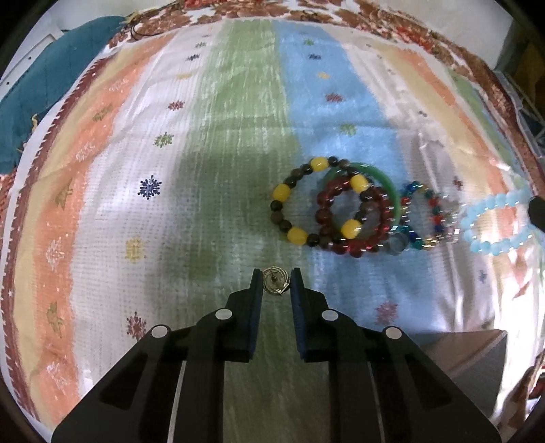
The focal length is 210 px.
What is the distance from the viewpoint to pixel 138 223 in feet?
0.47

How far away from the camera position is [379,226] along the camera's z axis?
5.86 inches

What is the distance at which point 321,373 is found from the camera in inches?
4.62

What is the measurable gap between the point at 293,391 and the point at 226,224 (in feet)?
0.43

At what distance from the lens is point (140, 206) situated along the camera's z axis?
0.489 ft

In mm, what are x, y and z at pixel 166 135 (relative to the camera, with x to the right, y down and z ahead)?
(-112, -92, 179)

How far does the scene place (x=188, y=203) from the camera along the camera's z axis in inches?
6.11

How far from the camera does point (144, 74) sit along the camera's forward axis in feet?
0.72

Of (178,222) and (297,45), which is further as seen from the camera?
(297,45)

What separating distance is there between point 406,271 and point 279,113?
19.3cm

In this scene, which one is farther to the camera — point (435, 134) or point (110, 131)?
point (435, 134)

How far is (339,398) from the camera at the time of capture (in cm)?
4.1

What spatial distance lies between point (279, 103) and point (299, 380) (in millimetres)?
256

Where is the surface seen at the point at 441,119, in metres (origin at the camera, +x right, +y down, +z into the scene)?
(0.263, -0.168, 0.223)

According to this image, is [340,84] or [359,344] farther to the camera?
[340,84]

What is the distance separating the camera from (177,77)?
0.21m

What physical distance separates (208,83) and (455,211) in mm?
329
